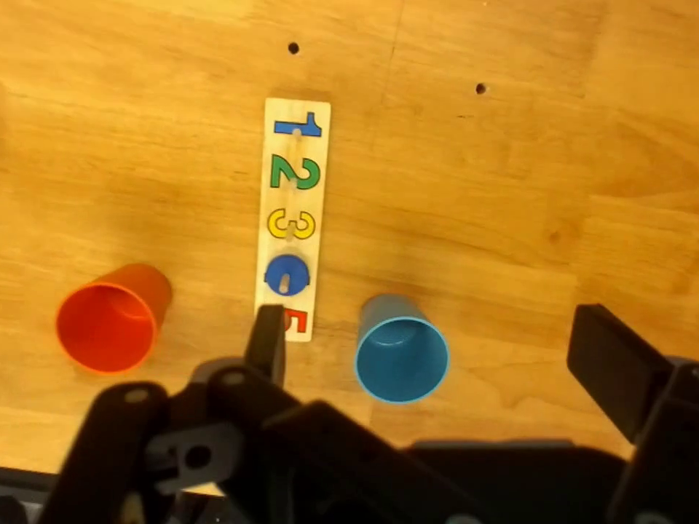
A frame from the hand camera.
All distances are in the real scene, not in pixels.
The straight-line distance between the point at (444, 243) and the point at (140, 22) is 31.9 centimetres.
The point at (140, 22) appears at a camera distance of 43.2 centimetres.
From where the picture was taken, the point at (196, 254) is about 48.7 centimetres away.
Looking through the camera, the point at (444, 243) is about 49.5 centimetres away.
The vector from the point at (637, 121) to the point at (163, 183) has a length of 41.8 centimetres.
